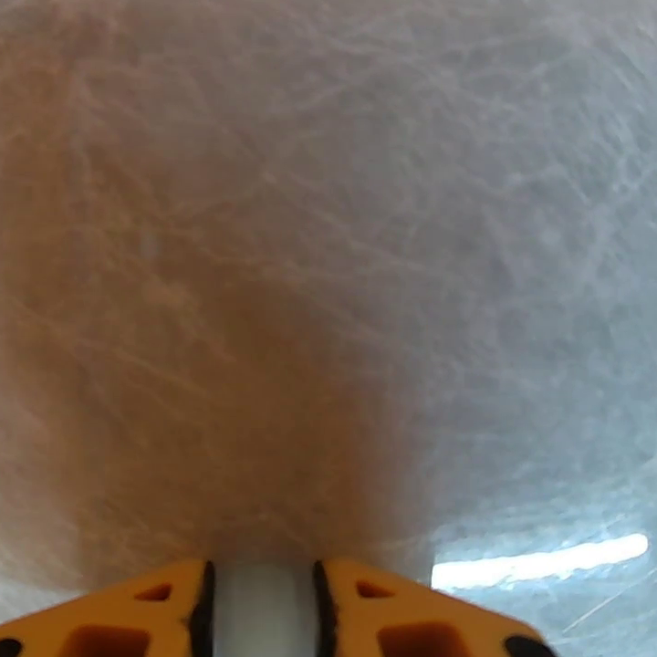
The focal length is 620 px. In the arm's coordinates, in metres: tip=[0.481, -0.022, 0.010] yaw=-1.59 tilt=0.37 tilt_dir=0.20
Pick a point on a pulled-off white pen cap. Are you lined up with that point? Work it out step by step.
Pulled-off white pen cap: pixel (265, 644)
Where the gripper would land: (216, 551)
Offset right in the image ≈ 0.008 m
Offset up in the image ≈ -0.022 m
Image right, in the arm's axes = (cos(yaw), sin(yaw)) = (cos(-1.59), sin(-1.59)) = (-0.019, -1.000)
Image up, in the arm's axes = (-sin(yaw), cos(yaw)) = (1.000, -0.019)
Move = offset right * image right + offset up * image up = 0.008 * (-0.019, -1.000) + (-0.022) * (1.000, -0.019) = (-0.022, -0.008) m
New position = tip + move = (0.481, -0.022) + (-0.022, -0.008) = (0.459, -0.030) m
Length of the move = sqrt((-0.022)^2 + (-0.008)^2) = 0.023 m
Lined up (within 0.02 m)? 0.023 >= 0.02, so no
